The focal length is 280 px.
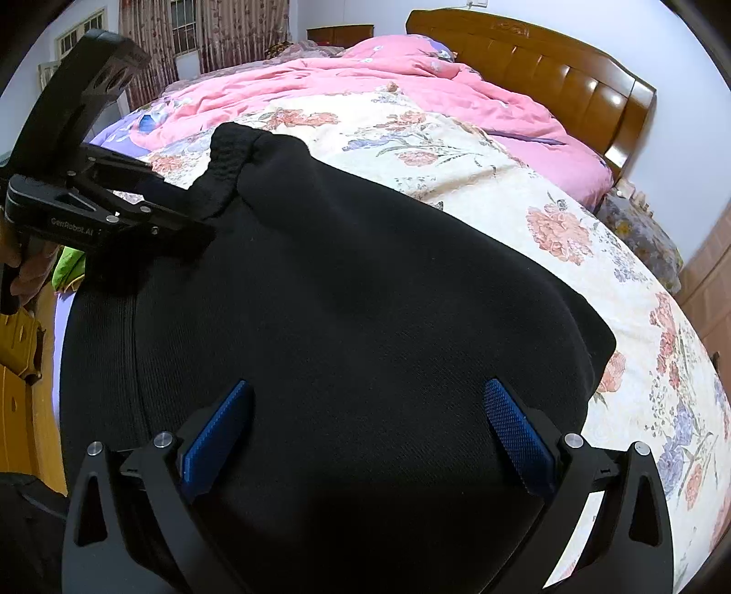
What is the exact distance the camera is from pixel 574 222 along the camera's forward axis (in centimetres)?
27.4

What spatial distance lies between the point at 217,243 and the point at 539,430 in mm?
192

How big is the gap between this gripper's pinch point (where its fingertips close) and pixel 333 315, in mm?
36

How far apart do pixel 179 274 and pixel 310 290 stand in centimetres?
8.9

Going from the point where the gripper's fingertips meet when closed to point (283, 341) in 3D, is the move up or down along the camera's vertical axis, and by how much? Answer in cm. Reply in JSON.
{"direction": "up", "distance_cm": 2.0}

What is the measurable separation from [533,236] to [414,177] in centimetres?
14.5

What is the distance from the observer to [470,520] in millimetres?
78

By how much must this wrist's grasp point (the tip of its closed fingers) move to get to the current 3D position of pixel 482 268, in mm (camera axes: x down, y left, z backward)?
(-55, -59, -8)

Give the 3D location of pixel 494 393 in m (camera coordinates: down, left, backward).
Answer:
(0.035, -0.051, -0.101)

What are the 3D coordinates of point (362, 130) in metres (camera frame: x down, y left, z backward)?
(-0.284, 0.006, -0.398)

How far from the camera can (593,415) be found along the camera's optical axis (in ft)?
0.488

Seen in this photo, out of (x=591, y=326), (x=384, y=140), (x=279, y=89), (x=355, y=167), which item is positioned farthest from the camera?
(x=279, y=89)

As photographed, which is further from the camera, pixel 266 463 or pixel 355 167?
pixel 355 167

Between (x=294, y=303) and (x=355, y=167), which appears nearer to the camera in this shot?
(x=294, y=303)

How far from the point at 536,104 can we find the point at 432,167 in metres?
1.208

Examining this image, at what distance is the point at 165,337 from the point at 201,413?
0.224ft

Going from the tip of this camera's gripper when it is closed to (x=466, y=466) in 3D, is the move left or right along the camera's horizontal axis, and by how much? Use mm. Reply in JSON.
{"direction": "right", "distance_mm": 37}

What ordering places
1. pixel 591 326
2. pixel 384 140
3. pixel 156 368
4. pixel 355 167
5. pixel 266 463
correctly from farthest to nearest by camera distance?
pixel 384 140 > pixel 355 167 > pixel 591 326 > pixel 156 368 > pixel 266 463

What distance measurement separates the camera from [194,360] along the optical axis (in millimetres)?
118

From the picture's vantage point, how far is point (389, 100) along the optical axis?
486 mm

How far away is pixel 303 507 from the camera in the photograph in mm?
80

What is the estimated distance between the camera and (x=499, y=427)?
0.094 metres

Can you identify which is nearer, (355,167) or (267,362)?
(267,362)

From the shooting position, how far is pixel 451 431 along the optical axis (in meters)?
0.101

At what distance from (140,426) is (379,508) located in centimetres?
11.3

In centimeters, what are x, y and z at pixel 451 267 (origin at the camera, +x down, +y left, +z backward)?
(-2.0, -4.4, -14.0)

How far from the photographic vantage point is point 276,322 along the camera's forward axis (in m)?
0.129
